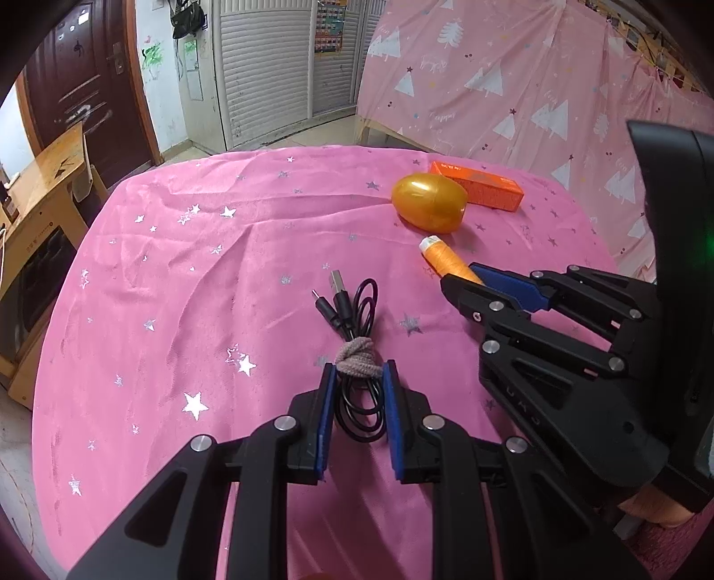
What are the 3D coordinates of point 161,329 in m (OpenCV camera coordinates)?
(-0.114, 0.014, 0.129)

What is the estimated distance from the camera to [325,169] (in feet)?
0.72

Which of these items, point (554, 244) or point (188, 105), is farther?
point (188, 105)

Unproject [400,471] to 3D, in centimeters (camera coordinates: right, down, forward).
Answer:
(1.2, 4.5, 6.4)

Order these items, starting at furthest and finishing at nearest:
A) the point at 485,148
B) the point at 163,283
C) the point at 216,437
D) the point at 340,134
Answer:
1. the point at 340,134
2. the point at 485,148
3. the point at 163,283
4. the point at 216,437

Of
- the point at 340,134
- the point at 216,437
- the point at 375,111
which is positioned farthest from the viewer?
the point at 340,134

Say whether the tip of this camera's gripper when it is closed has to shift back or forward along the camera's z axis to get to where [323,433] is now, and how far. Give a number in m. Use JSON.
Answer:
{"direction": "back", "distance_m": 0.055}

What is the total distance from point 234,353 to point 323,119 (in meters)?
2.33

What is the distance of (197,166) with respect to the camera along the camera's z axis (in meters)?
0.21

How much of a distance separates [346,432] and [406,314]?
7.2 cm

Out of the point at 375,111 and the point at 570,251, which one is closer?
the point at 570,251

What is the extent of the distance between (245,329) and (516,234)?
225 millimetres

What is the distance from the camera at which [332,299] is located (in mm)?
152

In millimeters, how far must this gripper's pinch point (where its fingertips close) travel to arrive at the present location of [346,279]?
58

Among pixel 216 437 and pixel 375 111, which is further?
pixel 375 111

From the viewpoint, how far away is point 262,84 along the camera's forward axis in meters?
1.23

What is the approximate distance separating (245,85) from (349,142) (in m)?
0.85

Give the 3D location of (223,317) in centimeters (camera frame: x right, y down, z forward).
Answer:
(-7.4, 0.7, 13.8)

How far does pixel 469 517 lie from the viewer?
1.64 inches

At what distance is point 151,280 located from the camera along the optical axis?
0.472ft

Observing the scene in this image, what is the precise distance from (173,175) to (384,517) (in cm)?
31.8

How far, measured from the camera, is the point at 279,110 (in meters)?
1.49

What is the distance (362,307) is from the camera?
146 millimetres

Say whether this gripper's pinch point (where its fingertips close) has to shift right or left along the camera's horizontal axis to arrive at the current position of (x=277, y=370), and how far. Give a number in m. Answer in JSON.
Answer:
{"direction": "left", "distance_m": 0.039}

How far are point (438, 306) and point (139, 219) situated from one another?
249 mm

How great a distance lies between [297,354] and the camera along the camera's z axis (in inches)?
5.22

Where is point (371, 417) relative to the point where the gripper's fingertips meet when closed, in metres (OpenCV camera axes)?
(0.006, 0.017, -0.013)
